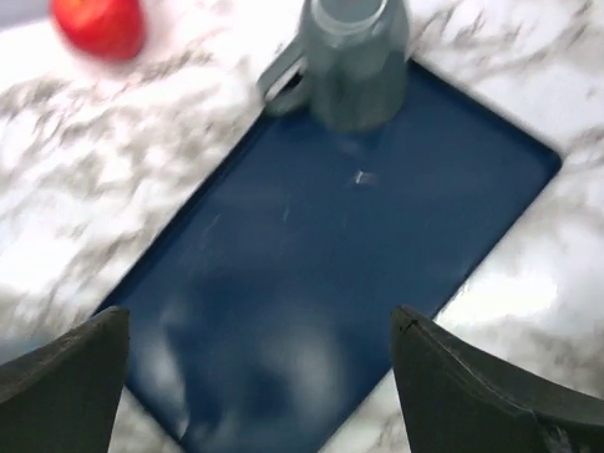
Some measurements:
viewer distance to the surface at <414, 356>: 122 millimetres.
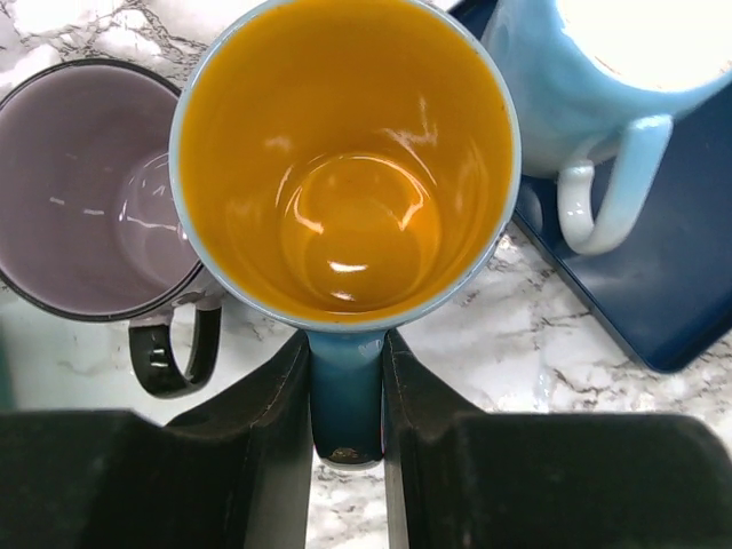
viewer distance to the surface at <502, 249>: 238 millimetres.
